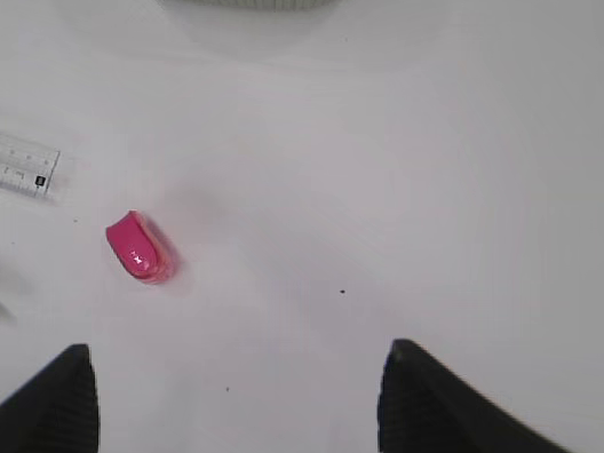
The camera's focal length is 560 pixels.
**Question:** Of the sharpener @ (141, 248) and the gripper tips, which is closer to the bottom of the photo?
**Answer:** The gripper tips.

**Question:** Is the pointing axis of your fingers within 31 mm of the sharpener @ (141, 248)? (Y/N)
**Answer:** N.

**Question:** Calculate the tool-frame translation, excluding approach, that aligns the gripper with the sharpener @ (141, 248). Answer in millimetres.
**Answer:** 43 mm to the left / 44 mm down.

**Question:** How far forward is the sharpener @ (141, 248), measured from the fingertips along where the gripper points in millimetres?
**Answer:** 151 mm.

